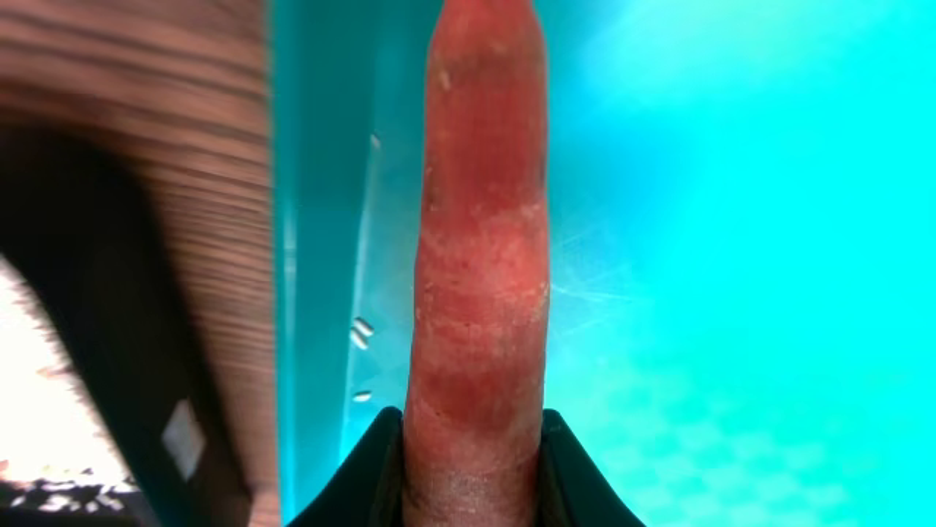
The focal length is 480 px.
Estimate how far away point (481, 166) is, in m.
0.072
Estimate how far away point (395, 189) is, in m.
0.116
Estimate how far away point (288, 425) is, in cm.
14.5
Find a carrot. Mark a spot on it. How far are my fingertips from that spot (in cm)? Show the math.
Where the fingertips would meet: pixel (464, 433), depth: about 9.5 cm
Carrot: pixel (473, 416), depth: about 7.3 cm
Ahead = object depth - fingertip depth = 7.3 - 9.5 = -2.2 cm
Right of the fingertips: about 0.2 cm
Down from the fingertips: about -1.1 cm
Total distance = sqrt(ahead^2 + right^2 + down^2) = sqrt((-2.2)^2 + 0.2^2 + (-1.1)^2) = 2.5 cm
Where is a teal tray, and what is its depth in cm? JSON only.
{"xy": [742, 366], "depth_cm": 13.5}
